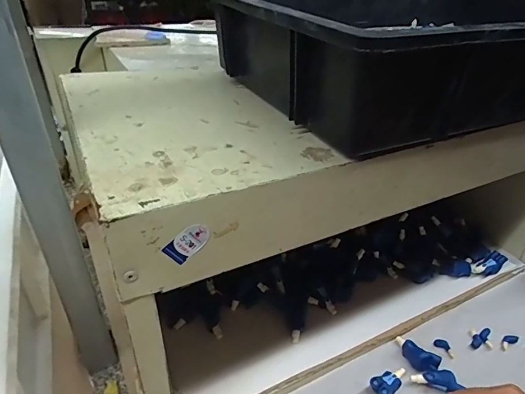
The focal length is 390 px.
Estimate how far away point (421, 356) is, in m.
0.461
